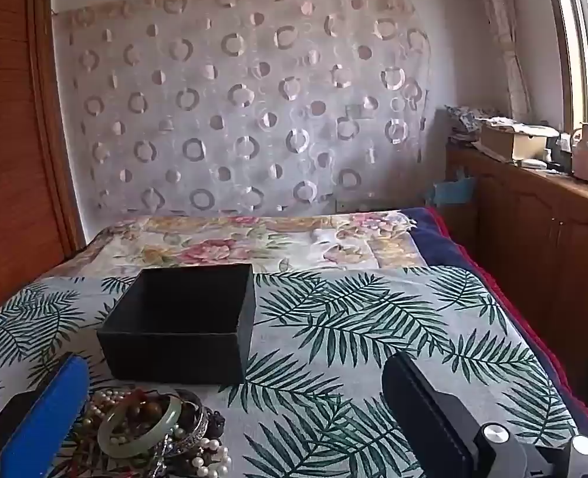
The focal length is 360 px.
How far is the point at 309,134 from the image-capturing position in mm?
2117

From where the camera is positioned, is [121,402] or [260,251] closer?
[121,402]

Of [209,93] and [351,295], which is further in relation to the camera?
[209,93]

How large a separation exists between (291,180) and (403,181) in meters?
0.707

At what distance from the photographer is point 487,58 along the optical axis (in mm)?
1887

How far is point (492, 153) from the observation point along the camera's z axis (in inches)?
64.69

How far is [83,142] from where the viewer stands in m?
2.044

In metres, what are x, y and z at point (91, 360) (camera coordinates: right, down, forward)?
(-0.205, 0.126, 0.314)

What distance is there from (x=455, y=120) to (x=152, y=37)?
6.288ft

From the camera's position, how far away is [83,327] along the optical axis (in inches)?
14.55

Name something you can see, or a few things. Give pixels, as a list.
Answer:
- long cluttered brown wooden cabinet (548, 236)

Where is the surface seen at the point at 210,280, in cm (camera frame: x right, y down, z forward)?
(-9.0, 4.6, 38.3)

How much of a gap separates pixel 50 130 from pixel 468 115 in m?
2.179

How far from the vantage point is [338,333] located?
1.167ft

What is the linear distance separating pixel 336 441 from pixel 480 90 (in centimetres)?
241.2

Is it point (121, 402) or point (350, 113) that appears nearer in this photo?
point (121, 402)

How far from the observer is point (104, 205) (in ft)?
7.215

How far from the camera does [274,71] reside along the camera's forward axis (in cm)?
197.4
